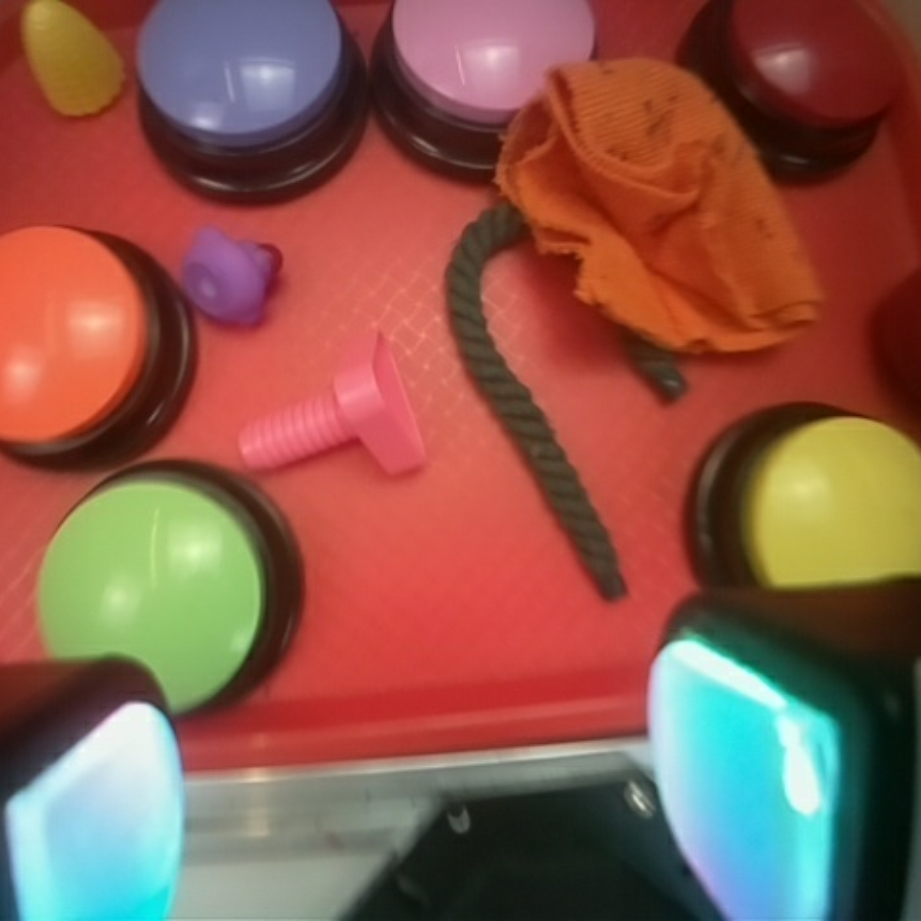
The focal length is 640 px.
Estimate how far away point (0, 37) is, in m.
0.23
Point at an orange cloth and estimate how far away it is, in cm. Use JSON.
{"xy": [630, 171], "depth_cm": 19.1}
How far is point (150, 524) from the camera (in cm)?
18.8
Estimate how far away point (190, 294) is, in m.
0.22
